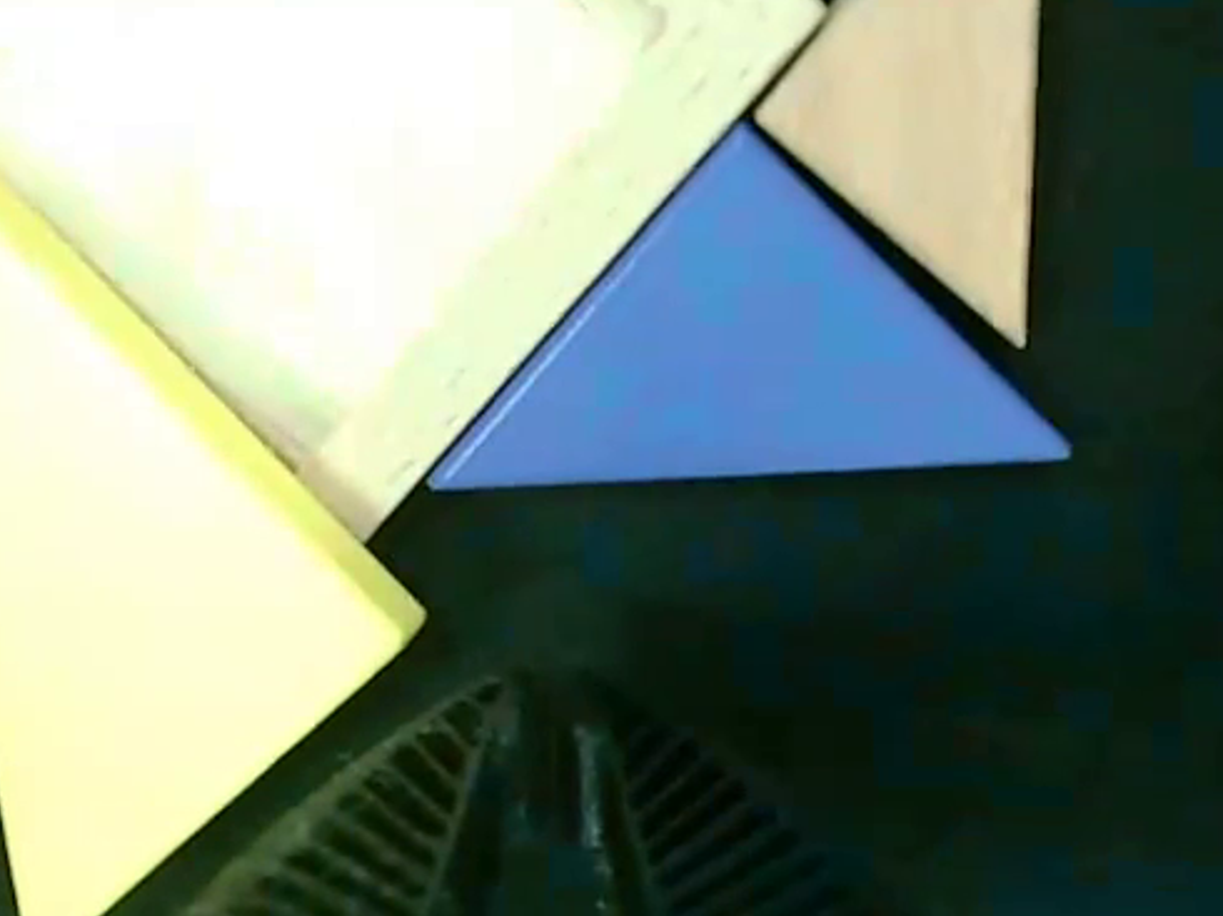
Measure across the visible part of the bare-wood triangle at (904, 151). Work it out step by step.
Real size ≈ 2.3 cm
Opposite edges: (783, 146), (1032, 157)
Size in pixels = √((1032 - 783)² + (157 - 146)²) = 249 px
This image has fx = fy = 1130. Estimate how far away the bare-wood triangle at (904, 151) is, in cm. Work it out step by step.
Depth = focal length · real size / size in pixels = 1130 · 2.3 / 249 = 10.4 cm
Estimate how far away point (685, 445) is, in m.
0.118
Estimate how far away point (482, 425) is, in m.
0.119
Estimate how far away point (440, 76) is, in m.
0.109
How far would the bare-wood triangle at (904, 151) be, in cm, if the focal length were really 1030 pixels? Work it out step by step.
Depth = focal length · real size / size in pixels = 1030 · 2.3 / 249 = 9.5 cm
